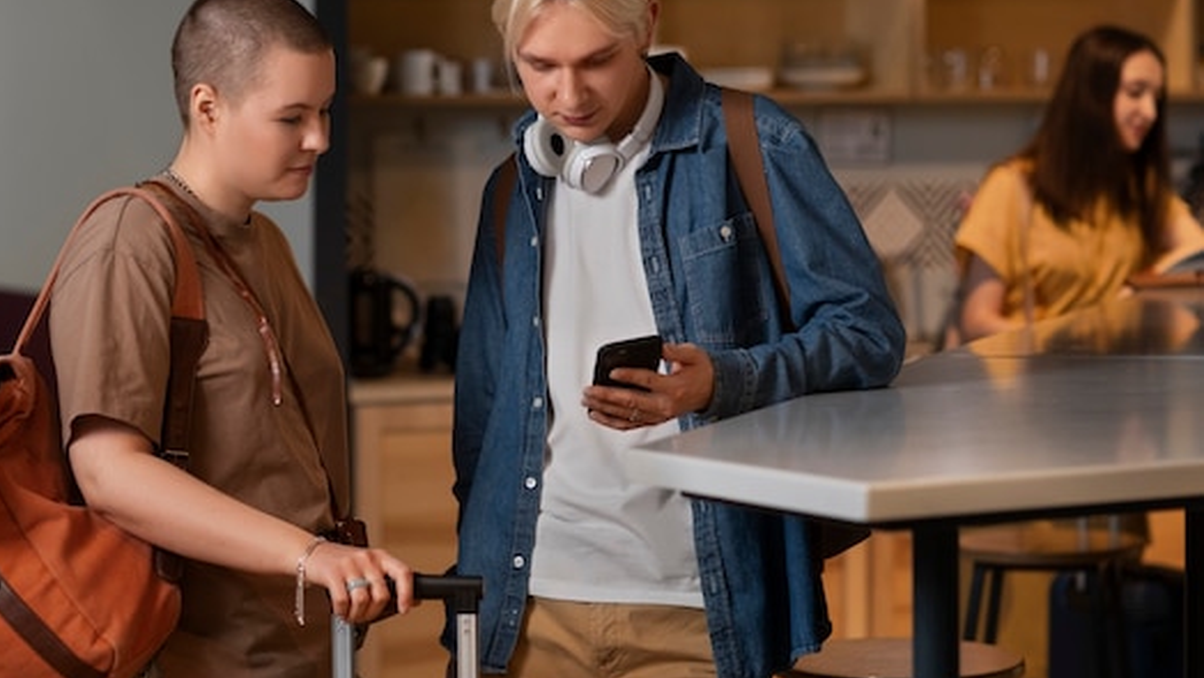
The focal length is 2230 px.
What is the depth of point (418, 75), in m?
5.805
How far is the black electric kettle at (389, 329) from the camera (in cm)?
542.2
